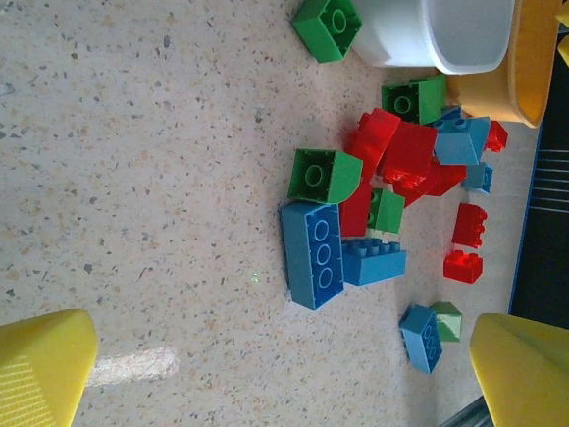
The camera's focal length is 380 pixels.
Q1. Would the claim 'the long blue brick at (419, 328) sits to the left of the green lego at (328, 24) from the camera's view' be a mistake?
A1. yes

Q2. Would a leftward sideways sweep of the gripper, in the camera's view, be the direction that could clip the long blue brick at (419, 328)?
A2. no

